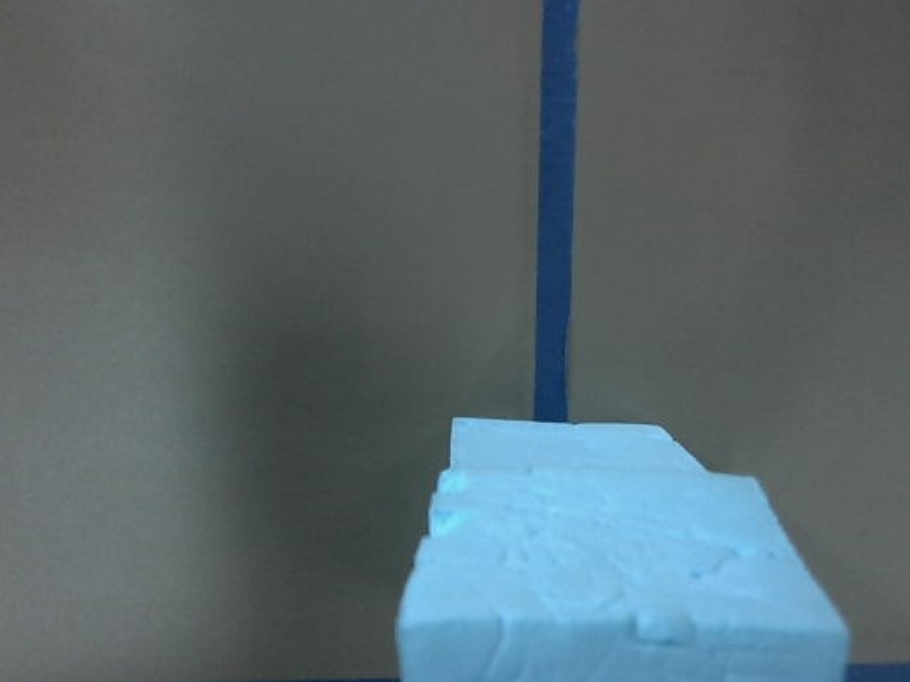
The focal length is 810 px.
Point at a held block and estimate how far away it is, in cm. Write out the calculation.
Pixel: (623, 623)
Endpoints: (402, 599), (828, 599)
Apparent span = 828 - 402 = 426 px
Actual span ≈ 6.1 cm
Depth = focal length · actual span / apparent span = 810 · 6.1 / 426 = 11.6 cm
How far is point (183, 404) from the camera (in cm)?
22.9
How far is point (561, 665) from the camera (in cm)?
11.3
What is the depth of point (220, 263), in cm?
22.4
